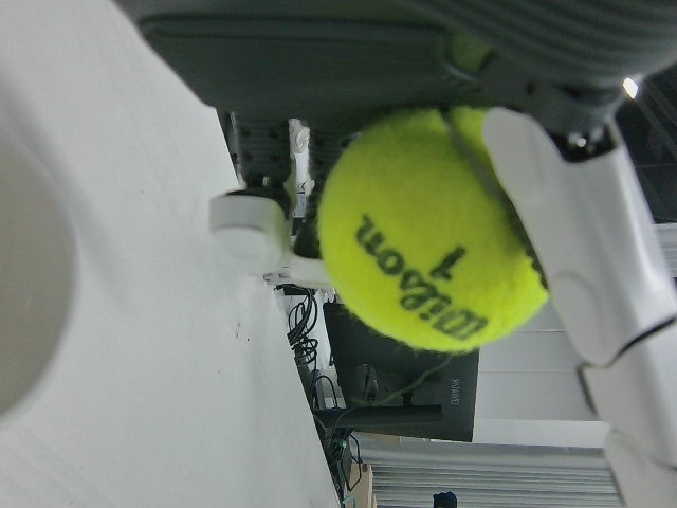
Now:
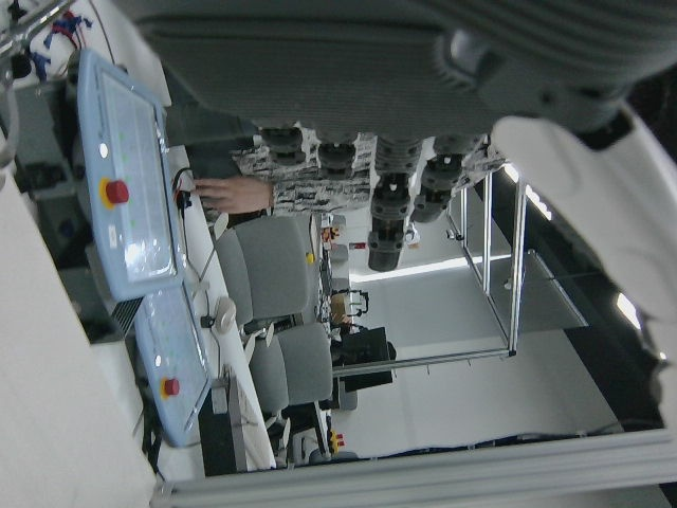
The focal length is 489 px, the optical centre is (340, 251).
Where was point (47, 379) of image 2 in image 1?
[169, 84]
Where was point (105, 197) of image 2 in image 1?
out of view
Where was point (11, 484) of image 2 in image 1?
[146, 169]
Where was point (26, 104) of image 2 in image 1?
out of view
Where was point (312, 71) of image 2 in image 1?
on the gripper
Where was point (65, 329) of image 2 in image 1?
hidden
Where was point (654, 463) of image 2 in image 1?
out of view
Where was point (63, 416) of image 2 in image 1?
[185, 132]
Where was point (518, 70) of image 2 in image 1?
on the gripper
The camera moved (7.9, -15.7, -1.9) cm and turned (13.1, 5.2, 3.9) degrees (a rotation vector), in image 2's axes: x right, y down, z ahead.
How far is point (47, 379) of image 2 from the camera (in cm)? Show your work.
In image 1: (169, 84)
Lens distortion: small
With the camera's turn undone = (169, 84) rotated by (-13.1, -5.2, -3.9) degrees = (120, 211)
Disparity in y = 211 - 379 = -168 px
Pixels from centre = 211 - 251 = -40 px
Depth = (focal length · move down - pixels from centre · move ahead) / disparity = (489 · (-15.7) - (-40) · (-1.9)) / (-168) = (-7677.3 - 76) / (-168) = -7753.3 / (-168) = 46.2 cm
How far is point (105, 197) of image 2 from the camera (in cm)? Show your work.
In image 1: out of view, so can't triangulate
Estimated depth ≈ 56.8 cm
